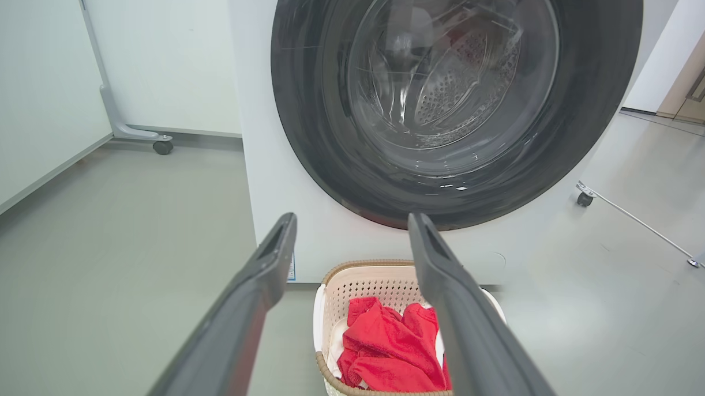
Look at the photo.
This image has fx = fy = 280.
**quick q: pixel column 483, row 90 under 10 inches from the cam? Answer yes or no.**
no

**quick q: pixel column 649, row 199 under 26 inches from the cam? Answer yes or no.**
no

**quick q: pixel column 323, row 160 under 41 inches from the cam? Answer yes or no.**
yes

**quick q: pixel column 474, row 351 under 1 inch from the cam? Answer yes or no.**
no

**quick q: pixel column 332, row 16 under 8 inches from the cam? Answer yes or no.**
no

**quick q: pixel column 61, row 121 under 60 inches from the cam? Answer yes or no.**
yes

